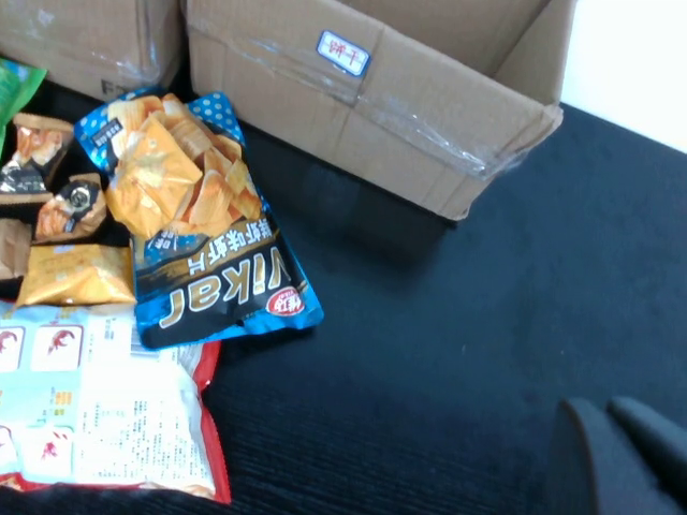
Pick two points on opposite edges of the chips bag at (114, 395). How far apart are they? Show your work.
True size ≈ 12.7 cm
Endpoints: (112, 487), (117, 305)
Apparent size = sqrt((117 - 112)^2 + (487 - 305)^2) = 182 px
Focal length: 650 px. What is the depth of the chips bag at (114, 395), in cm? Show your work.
Depth = focal length * true size / apparent size = 650 * 12.7 / 182 = 45.4 cm
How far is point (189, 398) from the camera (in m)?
0.462
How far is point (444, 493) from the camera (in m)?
0.526
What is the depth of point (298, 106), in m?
0.564
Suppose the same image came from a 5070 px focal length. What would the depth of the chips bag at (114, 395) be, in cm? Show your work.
Depth = focal length * true size / apparent size = 5070 * 12.7 / 182 = 353.8 cm
